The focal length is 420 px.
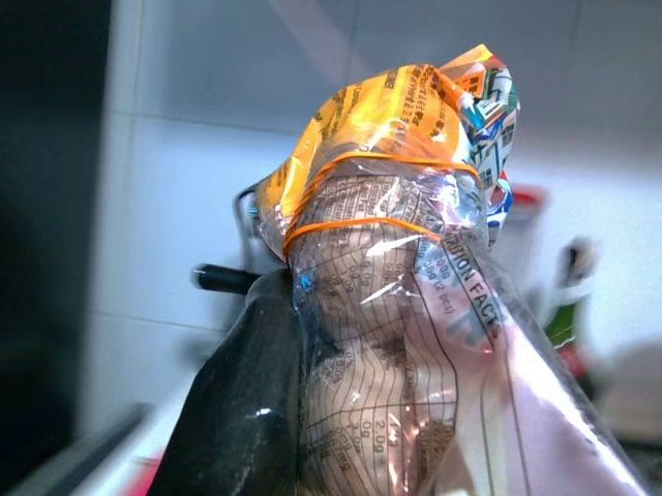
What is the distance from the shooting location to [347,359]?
0.216ft

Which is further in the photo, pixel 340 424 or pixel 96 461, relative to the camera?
pixel 96 461

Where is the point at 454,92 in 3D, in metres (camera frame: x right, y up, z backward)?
(0.027, 0.033, -0.089)

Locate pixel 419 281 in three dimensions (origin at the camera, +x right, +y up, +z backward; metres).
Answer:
(0.013, -0.006, -0.063)

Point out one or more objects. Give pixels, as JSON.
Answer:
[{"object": "clear plastic food bag", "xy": [393, 269]}]

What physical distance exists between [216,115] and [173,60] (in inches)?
3.48

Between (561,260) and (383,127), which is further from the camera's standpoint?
(561,260)

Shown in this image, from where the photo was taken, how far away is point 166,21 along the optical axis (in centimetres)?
52.7

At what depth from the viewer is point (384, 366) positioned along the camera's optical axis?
6.3 centimetres

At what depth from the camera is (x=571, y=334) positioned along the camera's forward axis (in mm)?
446

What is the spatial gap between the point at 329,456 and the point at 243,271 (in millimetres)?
395

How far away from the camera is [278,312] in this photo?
0.069 meters

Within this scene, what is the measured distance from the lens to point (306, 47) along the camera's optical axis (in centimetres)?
51.9

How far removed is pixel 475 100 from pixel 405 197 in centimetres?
3.6

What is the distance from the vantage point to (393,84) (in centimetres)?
8.9

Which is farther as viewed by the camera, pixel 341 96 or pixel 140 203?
pixel 140 203

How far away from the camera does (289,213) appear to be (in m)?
0.088
